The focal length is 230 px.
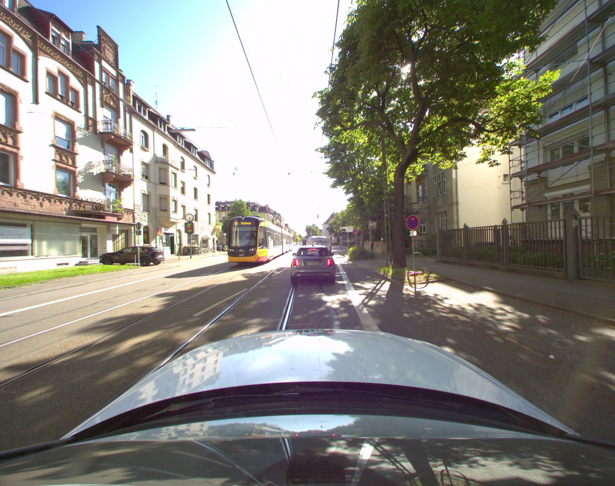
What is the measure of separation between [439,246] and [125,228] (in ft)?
90.7

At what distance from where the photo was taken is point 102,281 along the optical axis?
11418mm

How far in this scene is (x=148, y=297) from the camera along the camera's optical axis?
6987mm

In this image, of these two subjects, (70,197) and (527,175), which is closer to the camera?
(527,175)

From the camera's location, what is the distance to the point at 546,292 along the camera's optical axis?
5.96 metres

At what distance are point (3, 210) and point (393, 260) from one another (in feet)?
69.3

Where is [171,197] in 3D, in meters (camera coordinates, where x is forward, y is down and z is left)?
(28.21, -5.34, 17.18)

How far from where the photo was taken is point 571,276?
7.40 metres

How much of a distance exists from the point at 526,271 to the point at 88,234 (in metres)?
28.8

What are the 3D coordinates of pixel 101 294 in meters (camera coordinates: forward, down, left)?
(7.81, 1.77, 7.15)

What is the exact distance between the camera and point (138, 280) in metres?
11.0

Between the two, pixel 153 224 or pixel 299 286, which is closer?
pixel 299 286

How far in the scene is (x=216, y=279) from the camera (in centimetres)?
1015

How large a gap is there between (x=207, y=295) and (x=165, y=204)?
84.9 feet

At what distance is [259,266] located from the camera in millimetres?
15299

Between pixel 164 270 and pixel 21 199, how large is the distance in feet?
29.9

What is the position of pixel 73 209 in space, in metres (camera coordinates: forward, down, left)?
(17.29, -2.41, 17.94)

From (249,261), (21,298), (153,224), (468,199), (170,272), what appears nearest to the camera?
(21,298)

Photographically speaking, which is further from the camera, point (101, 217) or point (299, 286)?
point (101, 217)

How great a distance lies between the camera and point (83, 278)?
11.4 meters

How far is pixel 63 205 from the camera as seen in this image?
16674mm

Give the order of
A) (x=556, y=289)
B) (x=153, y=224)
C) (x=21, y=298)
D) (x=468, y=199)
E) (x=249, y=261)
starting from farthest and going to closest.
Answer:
1. (x=153, y=224)
2. (x=468, y=199)
3. (x=249, y=261)
4. (x=21, y=298)
5. (x=556, y=289)

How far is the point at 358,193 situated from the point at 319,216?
74.2ft
